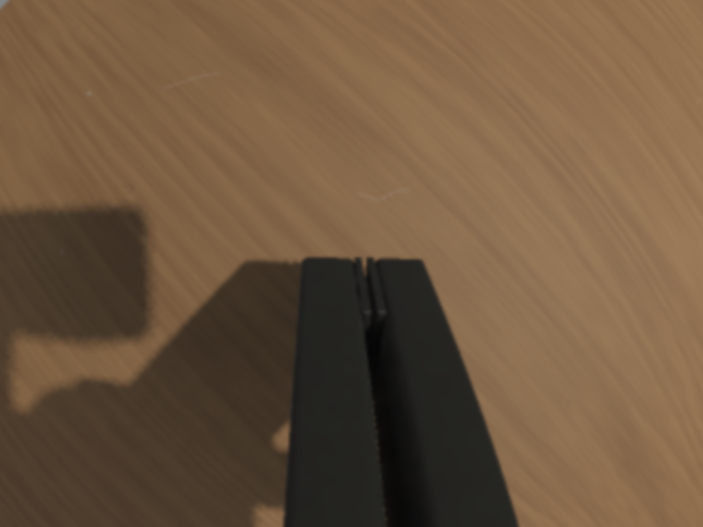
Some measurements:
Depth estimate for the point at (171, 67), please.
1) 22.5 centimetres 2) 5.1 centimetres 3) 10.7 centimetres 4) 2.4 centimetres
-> 3
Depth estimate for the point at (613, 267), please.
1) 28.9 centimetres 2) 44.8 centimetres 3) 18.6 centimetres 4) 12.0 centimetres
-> 4
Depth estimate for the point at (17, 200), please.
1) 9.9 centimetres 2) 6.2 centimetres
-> 1
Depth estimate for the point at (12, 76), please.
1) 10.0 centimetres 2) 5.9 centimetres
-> 1
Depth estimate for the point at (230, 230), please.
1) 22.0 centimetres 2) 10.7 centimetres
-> 2
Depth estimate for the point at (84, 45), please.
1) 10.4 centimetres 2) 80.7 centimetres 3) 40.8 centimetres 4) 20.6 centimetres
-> 1
